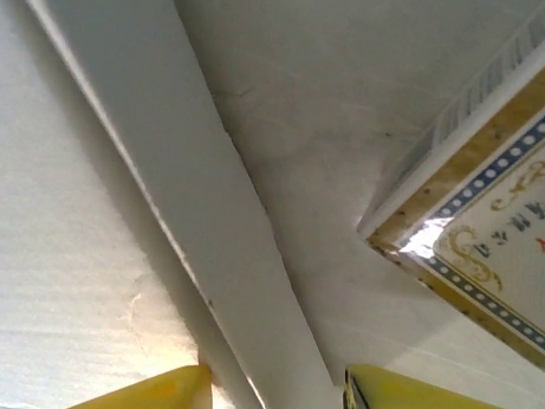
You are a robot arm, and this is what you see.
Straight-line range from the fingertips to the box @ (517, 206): 5.8 centimetres.
